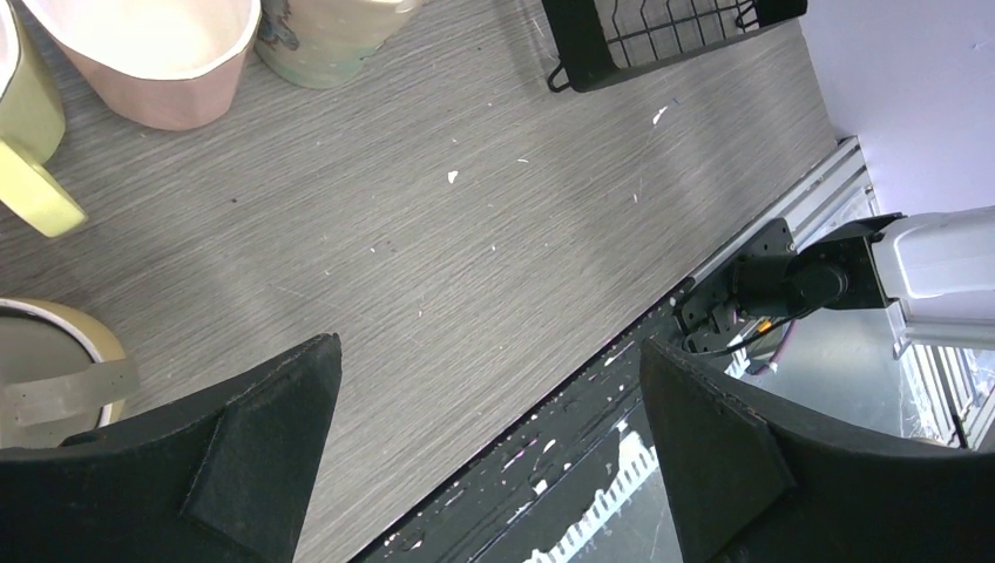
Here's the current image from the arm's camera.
Q1. Would the cream mug near <156, 52> need a longer hook than the yellow cup near <35, 198> to pull it in to the camera?
(A) no
(B) yes
A1. (B) yes

Q2. A card covers exactly one half of the image, left or right. Which half must it be if the cream mug near <156, 52> is showing?
(A) right
(B) left
A2. (A) right

Q3. Stretching a string straight from the camera to each, which of the cream mug near <156, 52> or the yellow cup near <35, 198> needs more string?
(A) the cream mug
(B) the yellow cup
A3. (A) the cream mug

